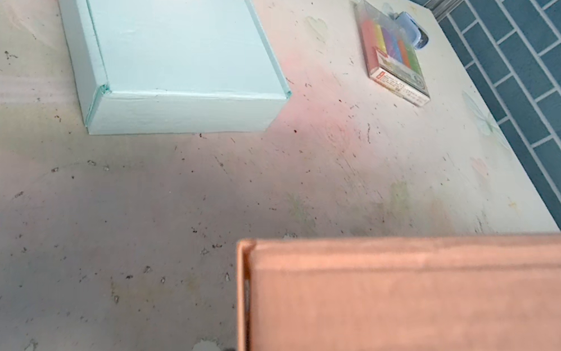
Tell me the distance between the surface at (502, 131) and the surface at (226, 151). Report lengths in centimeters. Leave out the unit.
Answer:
66.3
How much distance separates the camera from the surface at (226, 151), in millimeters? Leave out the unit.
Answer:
298
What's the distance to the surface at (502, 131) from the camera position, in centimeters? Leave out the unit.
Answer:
76.4
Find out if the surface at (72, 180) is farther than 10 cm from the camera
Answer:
Yes
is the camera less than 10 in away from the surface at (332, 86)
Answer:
No
